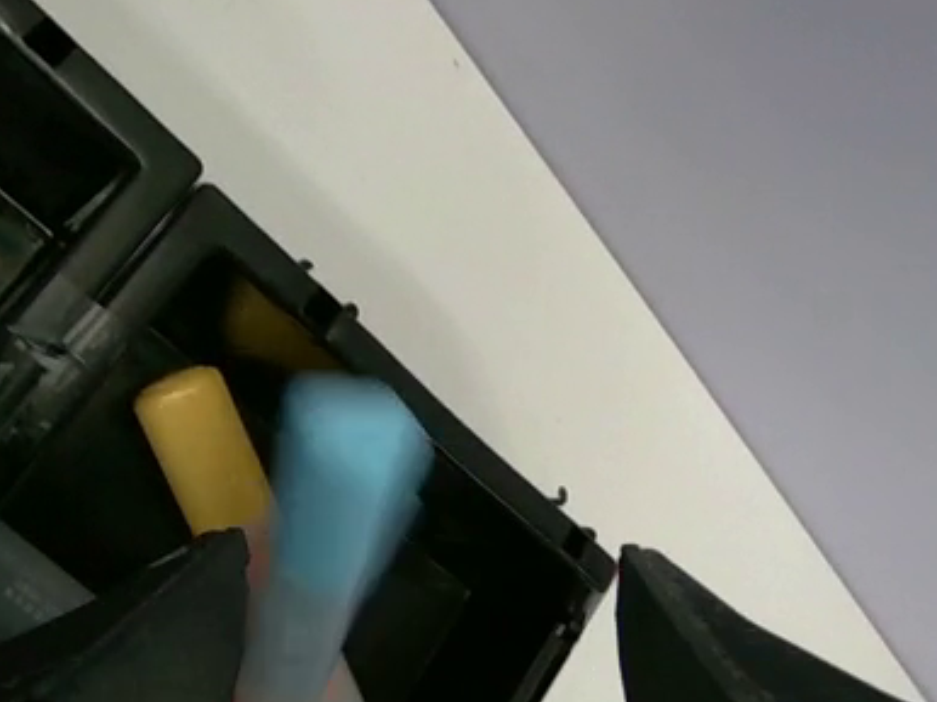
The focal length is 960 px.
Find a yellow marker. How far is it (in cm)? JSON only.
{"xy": [202, 448], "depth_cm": 24.8}
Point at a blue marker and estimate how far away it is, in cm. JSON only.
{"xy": [328, 542], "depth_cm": 24.6}
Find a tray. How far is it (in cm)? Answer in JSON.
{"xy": [513, 499], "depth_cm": 23.6}
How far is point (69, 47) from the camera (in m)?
0.178
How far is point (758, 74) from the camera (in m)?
0.266
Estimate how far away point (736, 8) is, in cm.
25.4
